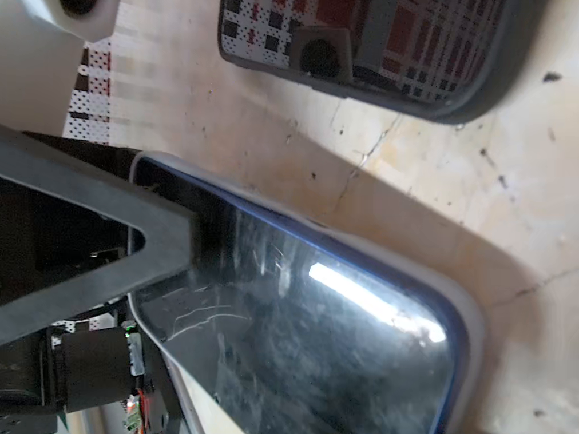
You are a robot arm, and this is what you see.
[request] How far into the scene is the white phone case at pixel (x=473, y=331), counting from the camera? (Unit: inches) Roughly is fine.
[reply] About 3 inches.
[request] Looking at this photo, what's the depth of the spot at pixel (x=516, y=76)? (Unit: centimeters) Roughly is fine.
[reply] About 8 centimeters.
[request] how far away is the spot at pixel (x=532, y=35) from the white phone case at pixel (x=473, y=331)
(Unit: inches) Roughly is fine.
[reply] About 2 inches.
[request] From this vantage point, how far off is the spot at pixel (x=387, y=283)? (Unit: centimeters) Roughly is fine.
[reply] About 8 centimeters.
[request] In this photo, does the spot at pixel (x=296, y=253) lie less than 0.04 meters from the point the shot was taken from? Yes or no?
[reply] No.
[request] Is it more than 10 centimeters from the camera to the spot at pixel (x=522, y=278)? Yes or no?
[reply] No.
